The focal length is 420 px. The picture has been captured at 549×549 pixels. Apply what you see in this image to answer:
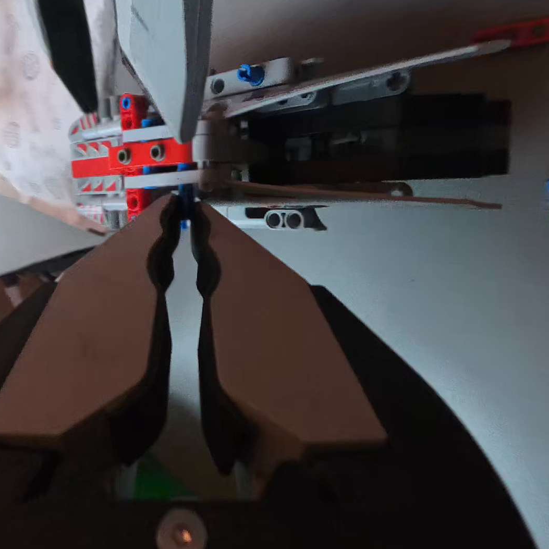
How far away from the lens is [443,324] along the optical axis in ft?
0.66

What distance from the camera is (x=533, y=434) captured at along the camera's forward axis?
0.647 ft

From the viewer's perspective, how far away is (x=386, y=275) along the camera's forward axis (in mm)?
206

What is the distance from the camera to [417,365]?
210 mm

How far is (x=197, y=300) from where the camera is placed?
0.837 ft

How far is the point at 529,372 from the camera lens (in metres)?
0.19

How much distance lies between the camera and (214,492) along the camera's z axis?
0.935 ft

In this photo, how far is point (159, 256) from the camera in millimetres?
101

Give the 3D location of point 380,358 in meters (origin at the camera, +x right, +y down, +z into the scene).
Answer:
(0.018, 0.015, 0.085)

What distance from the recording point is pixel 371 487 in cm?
6.5

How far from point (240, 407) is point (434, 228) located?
0.482 ft

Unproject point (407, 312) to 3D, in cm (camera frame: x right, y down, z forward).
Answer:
(5.5, 1.6, 20.6)

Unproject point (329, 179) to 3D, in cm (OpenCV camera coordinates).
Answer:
(1.6, -3.1, 14.1)

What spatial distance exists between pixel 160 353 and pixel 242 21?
7.50 inches
